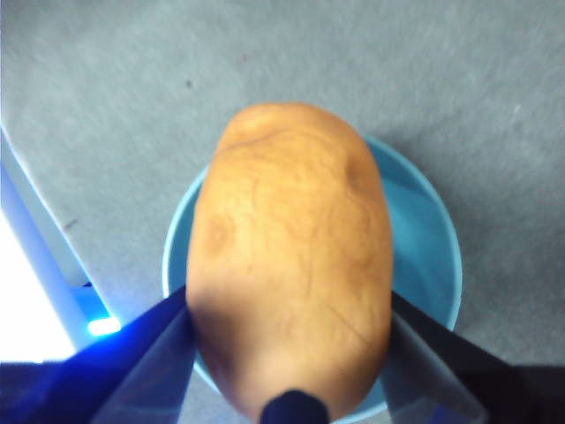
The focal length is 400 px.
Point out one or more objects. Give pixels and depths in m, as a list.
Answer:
- potato [291, 256]: 0.084 m
- bowl [424, 230]: 0.173 m

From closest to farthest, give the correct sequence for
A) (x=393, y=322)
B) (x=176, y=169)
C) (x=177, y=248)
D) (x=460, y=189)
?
(x=393, y=322) → (x=177, y=248) → (x=460, y=189) → (x=176, y=169)

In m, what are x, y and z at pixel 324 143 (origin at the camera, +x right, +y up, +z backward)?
(0.008, 0.016, -0.096)

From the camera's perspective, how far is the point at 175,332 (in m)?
0.095

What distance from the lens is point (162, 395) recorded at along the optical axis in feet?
0.297

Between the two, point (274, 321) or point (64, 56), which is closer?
point (274, 321)

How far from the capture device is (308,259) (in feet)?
0.277

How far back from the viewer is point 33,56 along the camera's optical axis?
0.825ft

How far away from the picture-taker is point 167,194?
23.2 centimetres

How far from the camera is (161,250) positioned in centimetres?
23.0

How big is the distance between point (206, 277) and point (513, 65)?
0.208 metres

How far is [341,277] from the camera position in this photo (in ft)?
0.280

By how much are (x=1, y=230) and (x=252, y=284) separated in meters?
0.233

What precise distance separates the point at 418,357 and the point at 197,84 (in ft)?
0.656

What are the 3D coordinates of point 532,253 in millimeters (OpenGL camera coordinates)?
(125, -22, -206)

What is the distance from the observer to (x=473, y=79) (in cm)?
21.7

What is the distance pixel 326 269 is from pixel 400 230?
0.385 feet

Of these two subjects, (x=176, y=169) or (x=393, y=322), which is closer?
(x=393, y=322)
